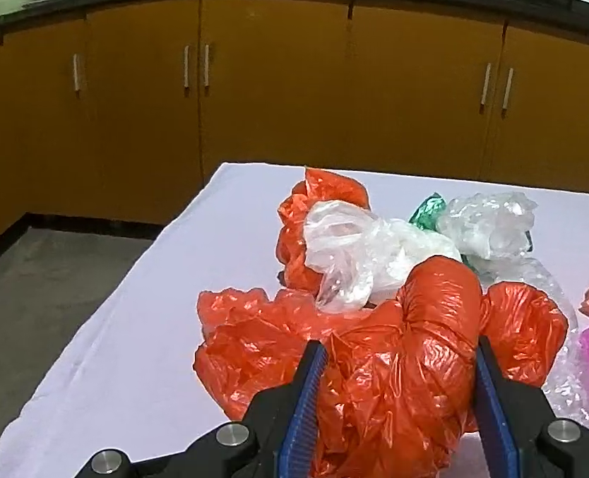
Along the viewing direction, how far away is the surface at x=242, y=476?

approximately 7.0 cm

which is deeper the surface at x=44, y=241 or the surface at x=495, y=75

the surface at x=44, y=241

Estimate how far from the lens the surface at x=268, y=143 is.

approximately 113.5 cm

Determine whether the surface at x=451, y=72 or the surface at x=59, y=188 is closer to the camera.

the surface at x=451, y=72

